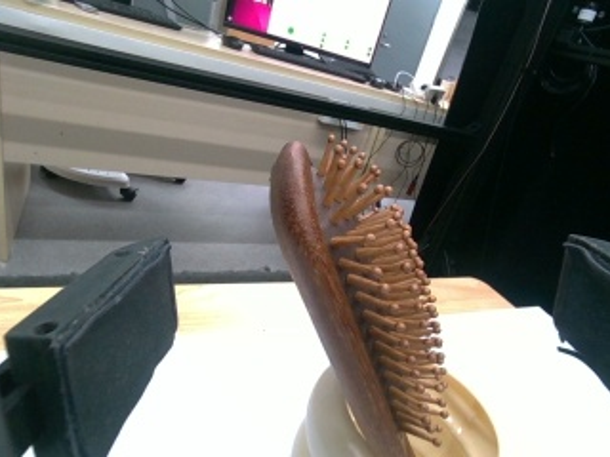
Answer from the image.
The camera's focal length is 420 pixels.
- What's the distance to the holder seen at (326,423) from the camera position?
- The camera is 7.3 in from the holder seen at (326,423).
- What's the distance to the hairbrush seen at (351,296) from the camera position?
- The camera is 4.7 in from the hairbrush seen at (351,296).
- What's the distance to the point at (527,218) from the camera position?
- The camera is 54.6 in from the point at (527,218).
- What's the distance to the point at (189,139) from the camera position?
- The camera is 51.8 in from the point at (189,139).
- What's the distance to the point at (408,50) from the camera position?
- The camera is 165.9 in from the point at (408,50).
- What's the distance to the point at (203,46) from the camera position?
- The camera is 46.7 in from the point at (203,46).
